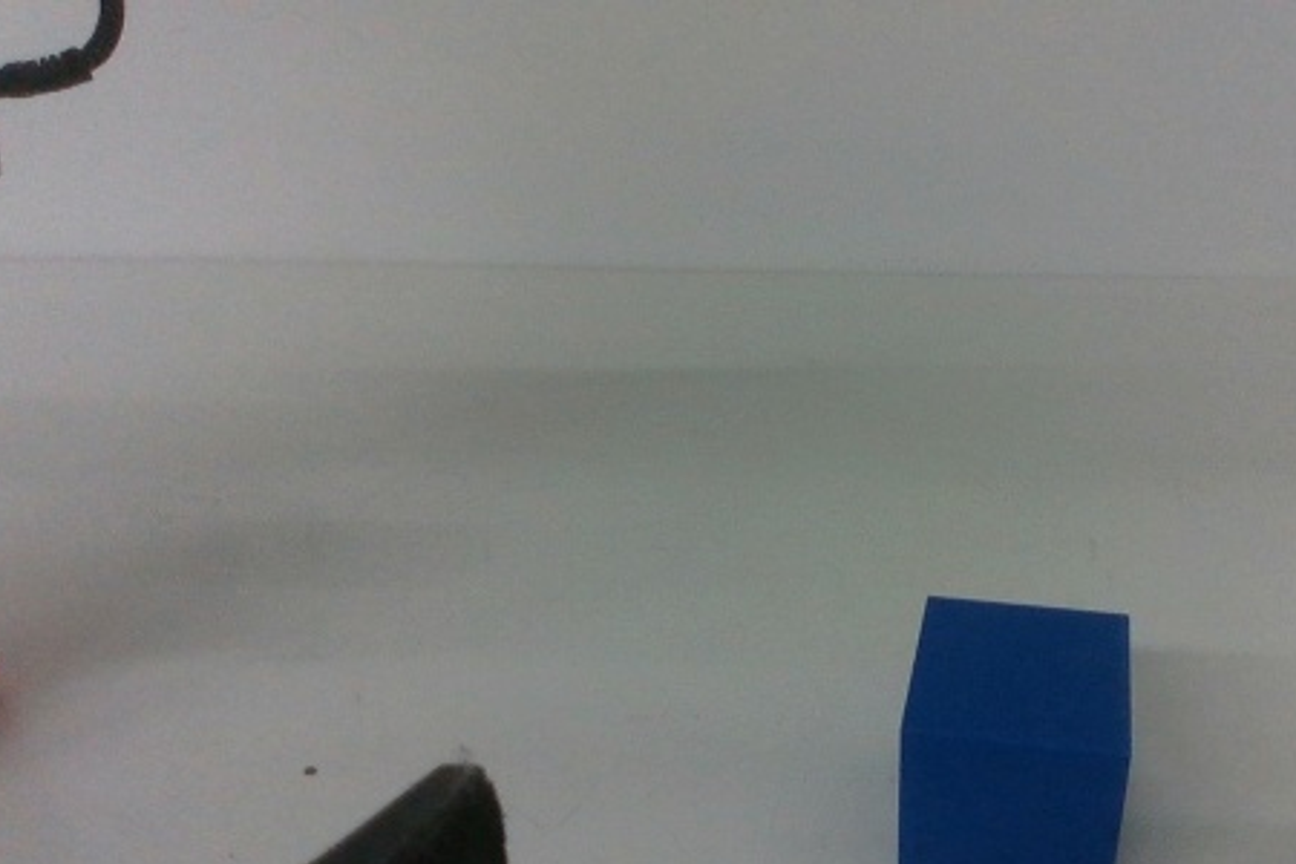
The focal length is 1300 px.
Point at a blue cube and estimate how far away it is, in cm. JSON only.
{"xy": [1015, 756], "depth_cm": 27.8}
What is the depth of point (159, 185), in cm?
63.7
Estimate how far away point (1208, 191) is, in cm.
60.5
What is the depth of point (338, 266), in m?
0.624
